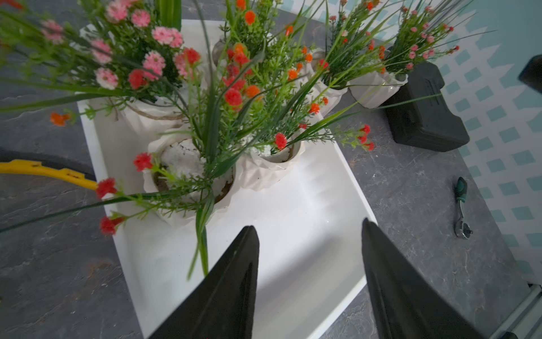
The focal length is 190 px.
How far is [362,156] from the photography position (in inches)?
15.49

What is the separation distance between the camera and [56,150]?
18.5 centimetres

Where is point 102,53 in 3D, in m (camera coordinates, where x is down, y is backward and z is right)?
(-0.059, -0.108, -0.098)

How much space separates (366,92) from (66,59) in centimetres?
45.9

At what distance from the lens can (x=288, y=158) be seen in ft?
0.812

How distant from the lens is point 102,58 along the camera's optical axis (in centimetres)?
10.9

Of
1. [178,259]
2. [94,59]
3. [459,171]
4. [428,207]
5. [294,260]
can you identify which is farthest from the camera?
[459,171]

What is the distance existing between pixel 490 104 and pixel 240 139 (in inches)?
28.20

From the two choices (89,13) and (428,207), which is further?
(428,207)

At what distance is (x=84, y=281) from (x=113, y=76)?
0.166 m

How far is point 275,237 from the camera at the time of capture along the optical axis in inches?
10.38

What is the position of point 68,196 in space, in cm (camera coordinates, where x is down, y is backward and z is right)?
(2.9, -17.7, -19.1)

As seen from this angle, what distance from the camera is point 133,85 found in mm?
114

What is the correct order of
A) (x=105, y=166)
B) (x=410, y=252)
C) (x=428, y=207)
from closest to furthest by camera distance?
1. (x=105, y=166)
2. (x=410, y=252)
3. (x=428, y=207)

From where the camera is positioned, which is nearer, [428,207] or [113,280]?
[113,280]

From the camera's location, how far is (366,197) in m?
0.358

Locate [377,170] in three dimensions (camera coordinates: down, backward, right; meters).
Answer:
(0.014, -0.398, 0.221)

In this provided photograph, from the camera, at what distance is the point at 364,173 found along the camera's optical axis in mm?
379

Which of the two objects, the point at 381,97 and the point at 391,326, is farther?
the point at 381,97

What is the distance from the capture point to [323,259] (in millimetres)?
252

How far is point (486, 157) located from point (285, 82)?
0.685 m

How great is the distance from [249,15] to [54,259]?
0.827 feet

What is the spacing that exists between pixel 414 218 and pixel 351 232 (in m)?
0.251
